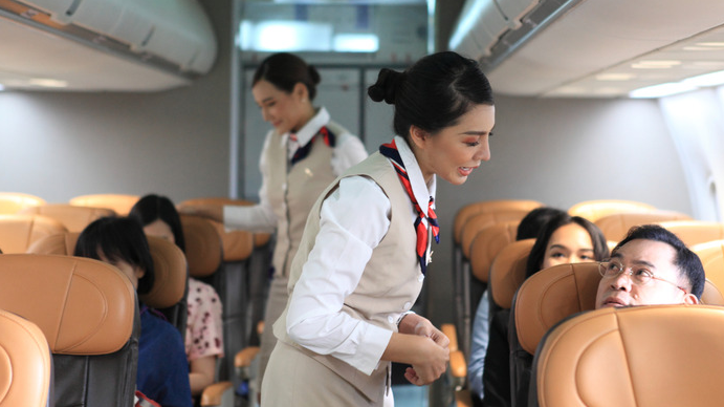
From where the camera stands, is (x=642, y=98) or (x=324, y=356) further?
(x=642, y=98)

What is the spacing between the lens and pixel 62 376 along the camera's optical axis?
2387 millimetres

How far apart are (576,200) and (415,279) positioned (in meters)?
6.03

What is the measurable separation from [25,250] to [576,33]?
9.73ft

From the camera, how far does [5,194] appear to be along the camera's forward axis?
21.8ft

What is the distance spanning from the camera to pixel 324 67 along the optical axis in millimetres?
8061

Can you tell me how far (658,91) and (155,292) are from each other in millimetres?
4713

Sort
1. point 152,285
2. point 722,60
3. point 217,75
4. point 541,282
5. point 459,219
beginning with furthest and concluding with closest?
point 217,75 > point 459,219 > point 722,60 > point 152,285 > point 541,282

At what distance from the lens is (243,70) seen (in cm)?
789

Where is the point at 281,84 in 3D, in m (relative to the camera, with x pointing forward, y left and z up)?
(3.61, 0.38, 0.56)

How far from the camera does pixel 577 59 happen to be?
4.44m

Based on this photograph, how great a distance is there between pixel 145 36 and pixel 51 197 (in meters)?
3.33

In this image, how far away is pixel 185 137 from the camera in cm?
771

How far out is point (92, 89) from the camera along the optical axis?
24.0 feet

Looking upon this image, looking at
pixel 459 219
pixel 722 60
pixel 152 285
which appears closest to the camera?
pixel 152 285

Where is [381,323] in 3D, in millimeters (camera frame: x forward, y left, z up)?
(1912, -50, -301)

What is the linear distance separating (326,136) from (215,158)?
165 inches

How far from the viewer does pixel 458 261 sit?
567cm

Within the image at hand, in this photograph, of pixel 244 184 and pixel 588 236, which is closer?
pixel 588 236

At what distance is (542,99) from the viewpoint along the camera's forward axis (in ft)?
24.5

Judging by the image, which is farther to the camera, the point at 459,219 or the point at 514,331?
the point at 459,219

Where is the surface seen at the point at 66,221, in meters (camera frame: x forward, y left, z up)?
(5.14, 1.99, -0.12)

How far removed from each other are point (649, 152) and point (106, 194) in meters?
5.30
